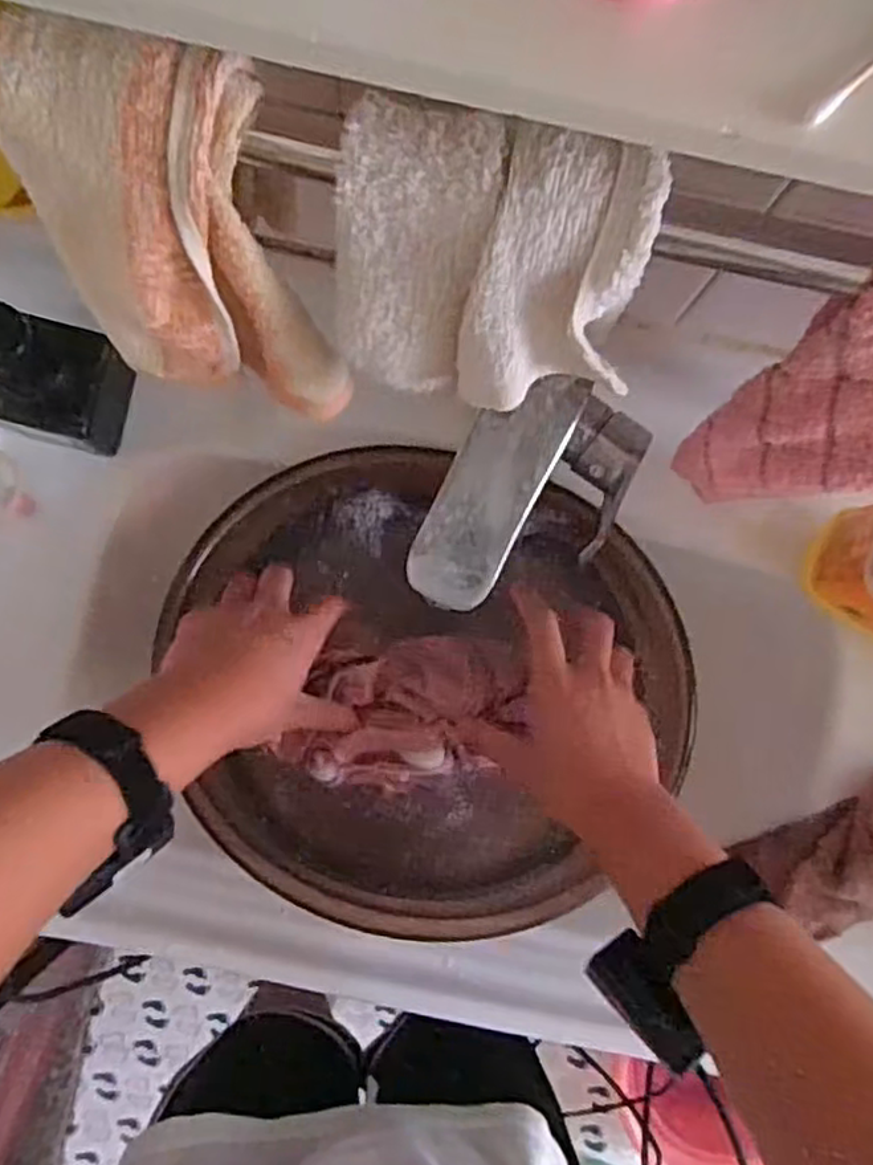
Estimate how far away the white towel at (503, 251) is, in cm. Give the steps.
Edges: (334, 190), (650, 260)
Actual span ≈ 11.6 cm
Span in the image = √((650 - 334)² + (260 - 190)²) = 324 px
Focal length ≈ 830 px
Distance from the camera = focal length · actual span / span in the image = 830 · 11.6 / 324 = 29.7 cm
